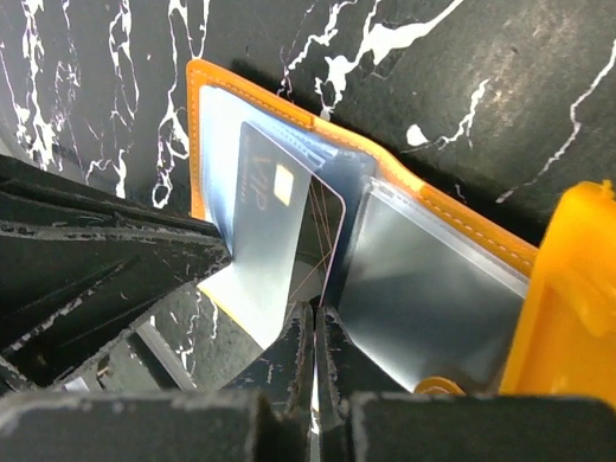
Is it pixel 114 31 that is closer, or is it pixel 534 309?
pixel 534 309

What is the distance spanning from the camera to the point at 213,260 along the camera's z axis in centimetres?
17.3

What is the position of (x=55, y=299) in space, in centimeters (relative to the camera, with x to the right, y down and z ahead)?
(-8.1, 2.2, 14.9)

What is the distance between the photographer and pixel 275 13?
0.147 meters

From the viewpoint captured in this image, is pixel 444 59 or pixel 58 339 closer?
pixel 444 59

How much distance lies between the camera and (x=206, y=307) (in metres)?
0.227

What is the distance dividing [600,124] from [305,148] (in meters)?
0.071

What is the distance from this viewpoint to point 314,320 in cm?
12.8

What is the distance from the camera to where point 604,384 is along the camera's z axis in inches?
3.20

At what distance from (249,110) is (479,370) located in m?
0.100

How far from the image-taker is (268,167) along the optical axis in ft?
0.475

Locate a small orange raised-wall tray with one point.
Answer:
[602,287]

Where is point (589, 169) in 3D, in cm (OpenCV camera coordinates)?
(6.1, -1.3, 9.8)

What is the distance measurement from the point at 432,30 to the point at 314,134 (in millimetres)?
42

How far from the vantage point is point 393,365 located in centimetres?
13.1

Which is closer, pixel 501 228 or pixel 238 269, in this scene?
pixel 501 228

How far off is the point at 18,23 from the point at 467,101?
0.285 m

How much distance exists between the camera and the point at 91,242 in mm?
145
